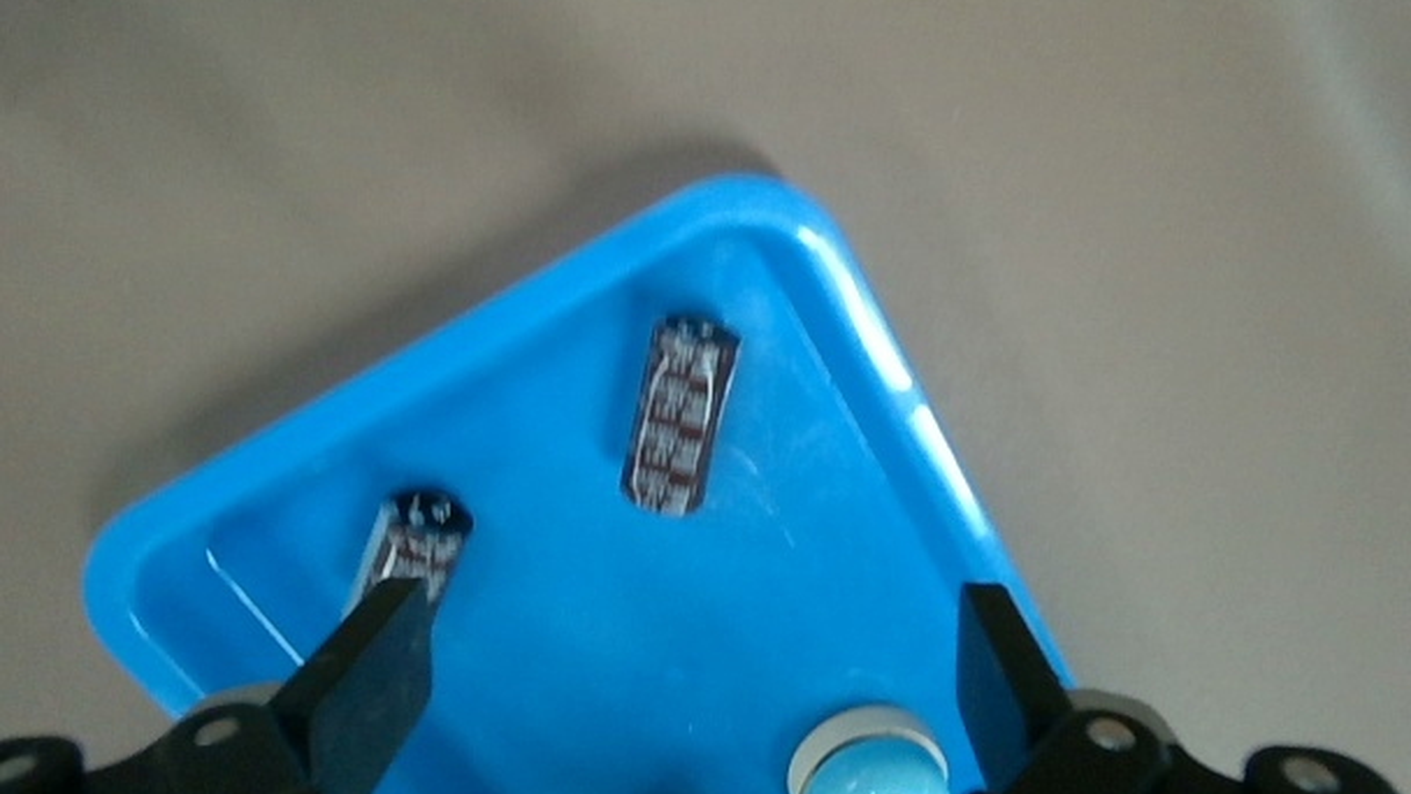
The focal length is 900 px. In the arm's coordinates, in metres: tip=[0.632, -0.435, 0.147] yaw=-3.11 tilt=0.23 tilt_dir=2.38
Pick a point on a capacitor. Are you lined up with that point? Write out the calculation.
Capacitor: pixel (421, 544)
Going straight down, the gripper lands at: (651, 391)
Gap right in the picture: about -0.074 m
Gap up in the picture: about -0.045 m
Picture right, in the arm's axes = (cos(yaw), sin(yaw)) = (cos(-3.11), sin(-3.11)) = (-1.000, -0.032)
Picture up, in the arm's axes = (-sin(yaw), cos(yaw)) = (0.032, -1.000)
Move = gap right * picture right + gap up * picture up = -0.074 * (-1.000, -0.032) + (-0.045) * (0.032, -1.000) = (0.073, 0.047) m
New position = tip + move = (0.632, -0.435) + (0.073, 0.047) = (0.705, -0.388) m
Length of the move = sqrt(0.073^2 + 0.047^2) = 0.087 m
Lined up (within 0.02 m)? 0.087 >= 0.02, so no
